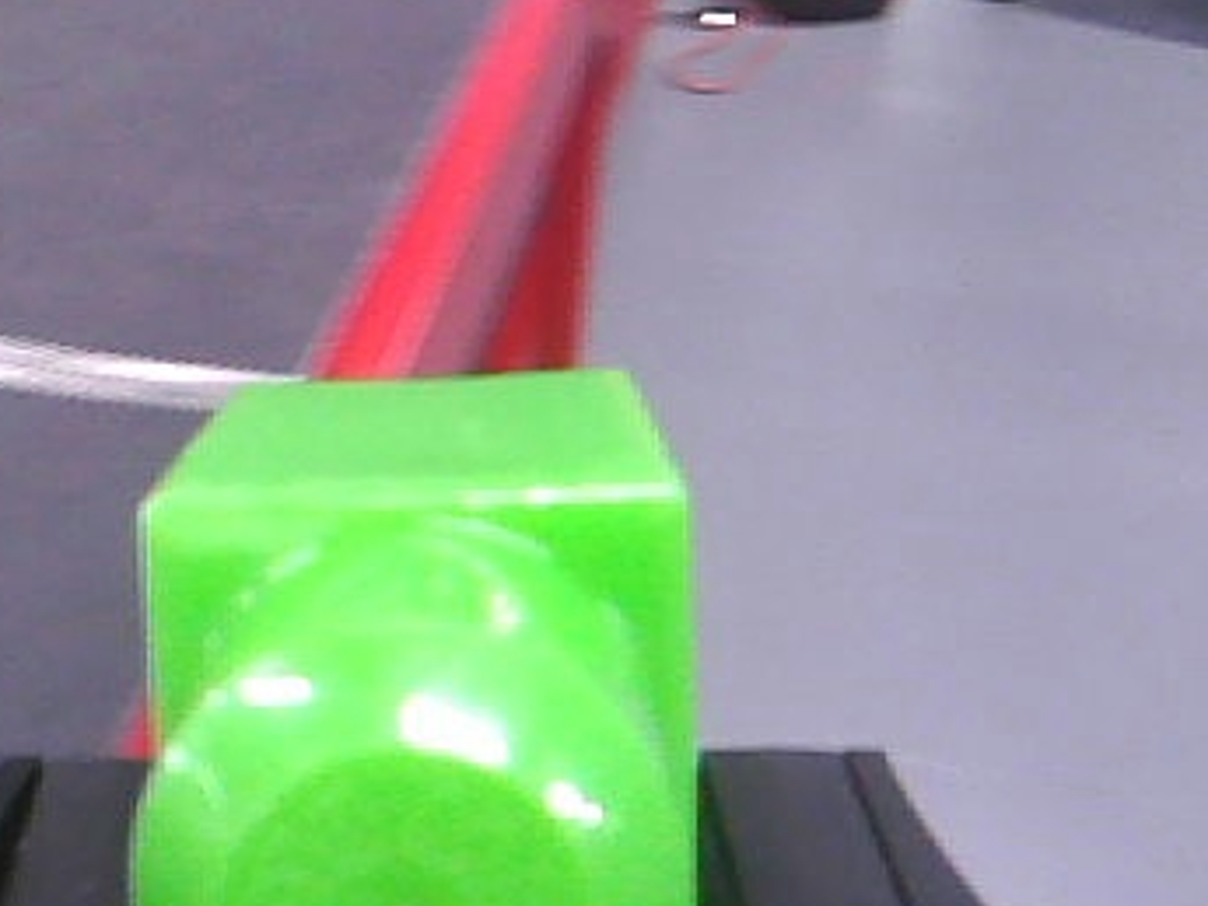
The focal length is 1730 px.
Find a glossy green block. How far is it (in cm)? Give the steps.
Pixel: (418, 830)
Opposite edges: (138, 834), (695, 834)
Apparent span = 695 - 138 = 557 px
Real span ≈ 2.9 cm
Distance = focal length × real span / apparent span = 1730 × 2.9 / 557 = 9.0 cm
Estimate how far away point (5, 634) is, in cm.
55.8
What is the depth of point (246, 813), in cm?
8.7
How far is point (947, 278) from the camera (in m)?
2.15
